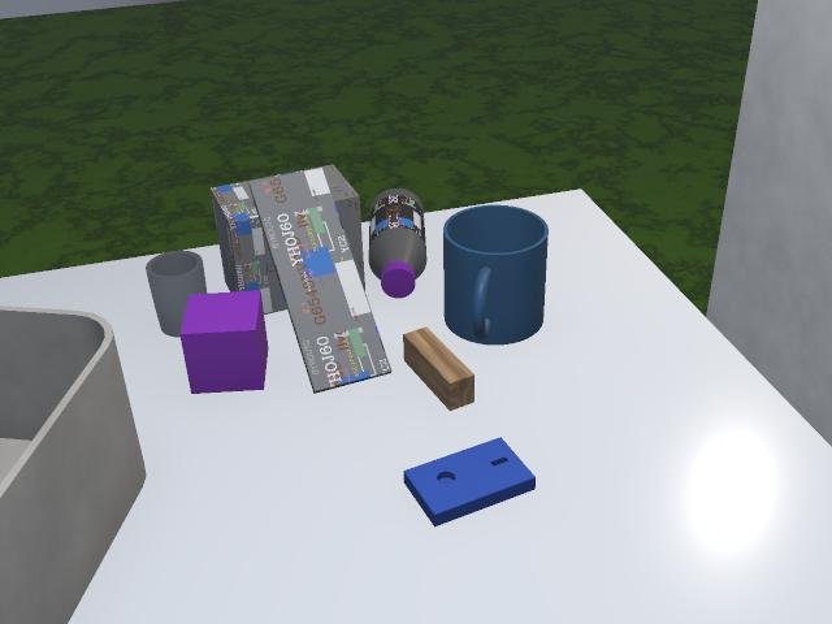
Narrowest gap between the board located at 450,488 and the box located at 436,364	5.4 cm
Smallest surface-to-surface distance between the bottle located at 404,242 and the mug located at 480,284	2.6 cm
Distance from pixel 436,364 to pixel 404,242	15.8 cm
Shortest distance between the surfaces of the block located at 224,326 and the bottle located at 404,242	10.9 cm
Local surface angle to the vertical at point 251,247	0 deg
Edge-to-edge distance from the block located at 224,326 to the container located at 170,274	2.5 cm
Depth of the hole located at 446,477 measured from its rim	0.6 cm
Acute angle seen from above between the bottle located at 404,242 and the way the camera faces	1 deg
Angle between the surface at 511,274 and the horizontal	90 deg
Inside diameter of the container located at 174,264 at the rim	3.8 cm
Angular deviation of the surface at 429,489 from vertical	90 deg
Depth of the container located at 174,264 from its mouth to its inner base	5.5 cm
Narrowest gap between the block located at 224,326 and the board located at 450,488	15.5 cm
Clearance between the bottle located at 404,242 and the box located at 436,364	6.9 cm
